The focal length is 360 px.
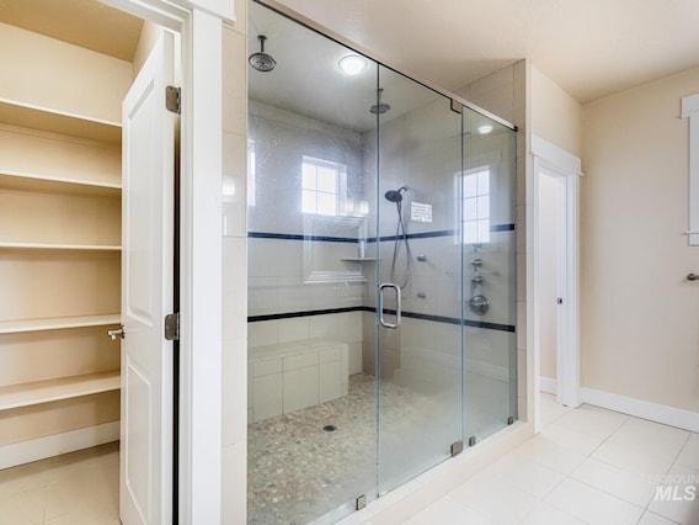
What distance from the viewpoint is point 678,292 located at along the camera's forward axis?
2.80 metres

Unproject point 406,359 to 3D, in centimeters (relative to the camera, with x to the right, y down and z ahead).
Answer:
(41, 70, 261)

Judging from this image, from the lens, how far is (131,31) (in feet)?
6.88

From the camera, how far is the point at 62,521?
164cm

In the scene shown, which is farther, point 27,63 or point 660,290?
point 660,290

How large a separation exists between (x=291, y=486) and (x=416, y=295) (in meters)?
1.50

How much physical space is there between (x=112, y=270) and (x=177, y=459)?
5.73 ft

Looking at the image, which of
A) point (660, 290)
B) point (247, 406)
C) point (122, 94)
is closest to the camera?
point (247, 406)

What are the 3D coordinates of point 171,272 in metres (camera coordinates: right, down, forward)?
(-0.60, 0.04, 1.18)

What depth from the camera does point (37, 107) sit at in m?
1.86

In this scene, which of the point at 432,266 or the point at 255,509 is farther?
the point at 432,266

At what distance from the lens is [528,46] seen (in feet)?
7.90

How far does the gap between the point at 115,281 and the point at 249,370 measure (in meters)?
1.56

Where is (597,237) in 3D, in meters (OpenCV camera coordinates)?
(2.12, -0.22, 3.19)

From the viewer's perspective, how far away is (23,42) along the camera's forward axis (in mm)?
2087

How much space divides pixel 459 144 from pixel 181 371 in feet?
7.56

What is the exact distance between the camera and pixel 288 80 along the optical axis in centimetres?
202

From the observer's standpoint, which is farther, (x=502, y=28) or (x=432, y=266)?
(x=432, y=266)

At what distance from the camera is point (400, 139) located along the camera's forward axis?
104 inches

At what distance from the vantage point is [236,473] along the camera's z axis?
4.00 ft

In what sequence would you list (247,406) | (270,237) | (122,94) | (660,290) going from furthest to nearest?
(660,290), (122,94), (270,237), (247,406)

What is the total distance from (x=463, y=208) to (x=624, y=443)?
194cm

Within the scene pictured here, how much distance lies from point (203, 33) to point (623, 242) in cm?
338
